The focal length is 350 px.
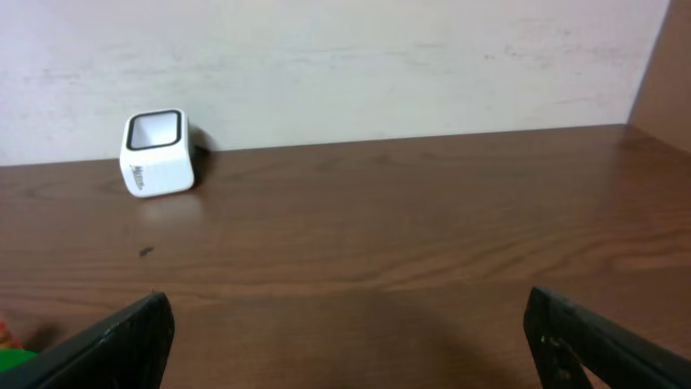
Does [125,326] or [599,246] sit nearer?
[125,326]

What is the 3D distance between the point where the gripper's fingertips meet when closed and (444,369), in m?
0.20

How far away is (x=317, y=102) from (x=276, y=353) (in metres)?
0.41

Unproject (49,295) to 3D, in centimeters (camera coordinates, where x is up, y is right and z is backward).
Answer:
(-10.0, -28.5, -33.7)

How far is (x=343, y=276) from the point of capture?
340 mm

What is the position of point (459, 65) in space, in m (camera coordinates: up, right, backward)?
(0.205, 0.188, -0.560)

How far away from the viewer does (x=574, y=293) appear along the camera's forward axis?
1.008 feet

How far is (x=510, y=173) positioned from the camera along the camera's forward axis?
1.627 ft

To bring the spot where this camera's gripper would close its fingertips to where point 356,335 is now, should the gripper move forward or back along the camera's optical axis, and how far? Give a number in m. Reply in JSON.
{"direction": "forward", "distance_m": 0.188}

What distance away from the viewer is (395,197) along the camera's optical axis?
18.02 inches

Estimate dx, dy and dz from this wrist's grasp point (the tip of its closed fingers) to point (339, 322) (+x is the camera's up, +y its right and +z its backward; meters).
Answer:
(-0.074, -0.002, -0.199)

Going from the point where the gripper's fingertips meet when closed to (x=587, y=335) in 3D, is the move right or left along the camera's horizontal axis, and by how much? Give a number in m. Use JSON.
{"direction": "right", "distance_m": 0.051}

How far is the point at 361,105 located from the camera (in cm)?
58.7

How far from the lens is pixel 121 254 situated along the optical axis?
385 mm

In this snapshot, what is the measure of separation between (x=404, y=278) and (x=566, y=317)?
26.1 centimetres

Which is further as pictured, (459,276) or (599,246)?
(599,246)

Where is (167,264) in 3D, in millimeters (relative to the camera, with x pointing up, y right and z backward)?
(-75, -184, -367)

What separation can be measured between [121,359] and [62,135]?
2.234ft

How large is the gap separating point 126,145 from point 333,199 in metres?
0.29

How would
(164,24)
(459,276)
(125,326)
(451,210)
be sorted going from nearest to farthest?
1. (125,326)
2. (459,276)
3. (451,210)
4. (164,24)

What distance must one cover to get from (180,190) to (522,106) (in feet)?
1.87

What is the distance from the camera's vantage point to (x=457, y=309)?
299mm

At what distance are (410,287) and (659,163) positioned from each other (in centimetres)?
45.0

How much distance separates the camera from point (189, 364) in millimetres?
267

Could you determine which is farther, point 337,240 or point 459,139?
point 459,139

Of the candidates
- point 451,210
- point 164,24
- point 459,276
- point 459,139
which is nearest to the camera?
point 459,276

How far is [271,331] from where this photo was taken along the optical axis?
290 mm
